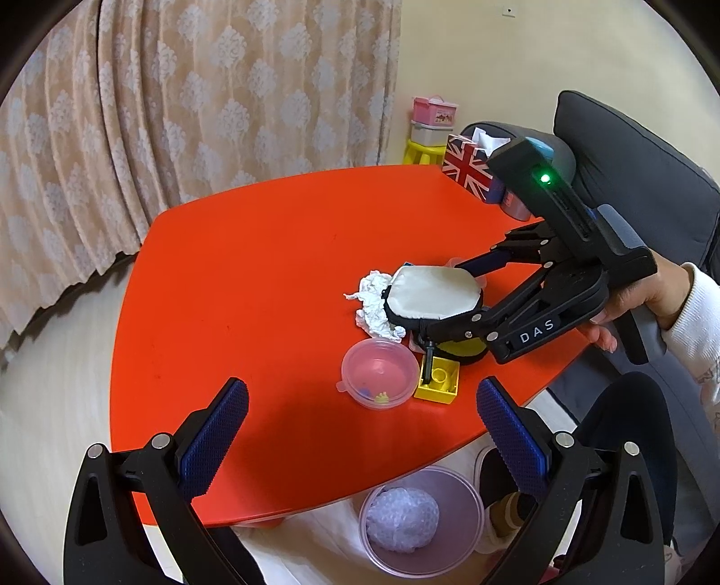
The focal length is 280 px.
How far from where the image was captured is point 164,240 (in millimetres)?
348

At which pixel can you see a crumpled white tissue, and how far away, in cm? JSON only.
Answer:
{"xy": [375, 304], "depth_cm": 25.4}

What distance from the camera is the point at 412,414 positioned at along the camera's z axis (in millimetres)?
208

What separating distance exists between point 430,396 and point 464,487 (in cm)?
32.4

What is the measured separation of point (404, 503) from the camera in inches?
19.31

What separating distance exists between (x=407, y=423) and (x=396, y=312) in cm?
9.0

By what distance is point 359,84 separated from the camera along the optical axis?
1.02m

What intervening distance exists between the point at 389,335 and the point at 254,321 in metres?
0.13

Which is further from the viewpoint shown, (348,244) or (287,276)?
(348,244)

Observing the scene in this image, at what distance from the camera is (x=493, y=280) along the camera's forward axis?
0.33 meters

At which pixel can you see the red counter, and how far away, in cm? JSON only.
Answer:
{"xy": [252, 279], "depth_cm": 30.0}

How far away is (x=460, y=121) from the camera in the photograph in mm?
1346

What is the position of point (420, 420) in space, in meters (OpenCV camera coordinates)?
(0.045, 0.092, 0.205)

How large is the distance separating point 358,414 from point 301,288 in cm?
15.1

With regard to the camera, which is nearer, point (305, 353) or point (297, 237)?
point (305, 353)

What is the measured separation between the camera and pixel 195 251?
33.0cm

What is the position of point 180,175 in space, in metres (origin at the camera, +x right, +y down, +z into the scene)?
(-0.710, -0.502, 0.816)

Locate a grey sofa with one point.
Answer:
(629,157)

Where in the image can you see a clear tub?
(468, 508)

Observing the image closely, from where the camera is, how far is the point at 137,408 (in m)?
0.18

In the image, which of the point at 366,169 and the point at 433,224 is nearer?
the point at 433,224
